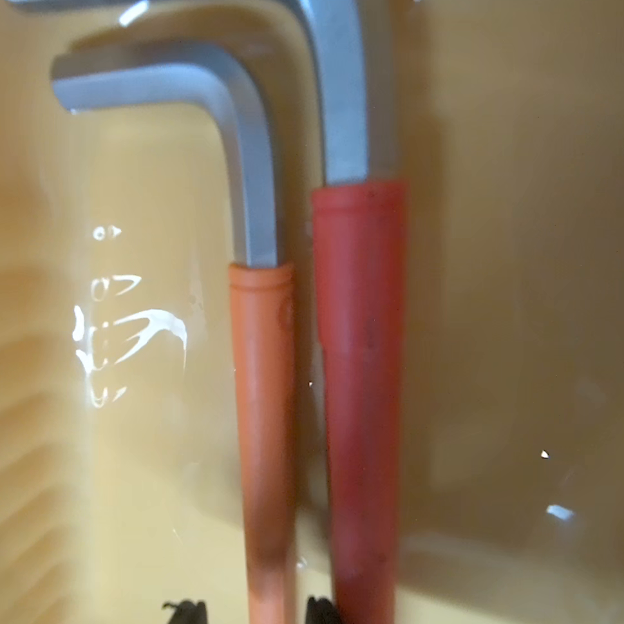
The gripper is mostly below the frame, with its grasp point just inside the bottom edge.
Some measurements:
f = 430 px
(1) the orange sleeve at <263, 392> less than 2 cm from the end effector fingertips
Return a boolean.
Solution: False
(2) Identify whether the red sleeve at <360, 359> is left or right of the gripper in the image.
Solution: right
